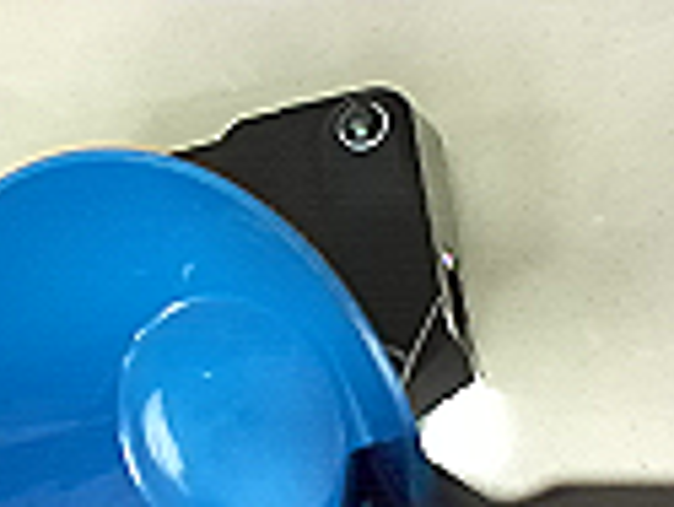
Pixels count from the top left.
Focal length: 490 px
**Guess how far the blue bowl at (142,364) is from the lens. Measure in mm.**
185 mm

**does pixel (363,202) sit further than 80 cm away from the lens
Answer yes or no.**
No

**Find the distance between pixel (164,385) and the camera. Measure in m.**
0.182 m

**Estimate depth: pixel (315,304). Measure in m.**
0.146 m

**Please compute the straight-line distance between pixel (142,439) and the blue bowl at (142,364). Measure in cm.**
2.9 cm

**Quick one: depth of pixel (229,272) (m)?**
0.167 m

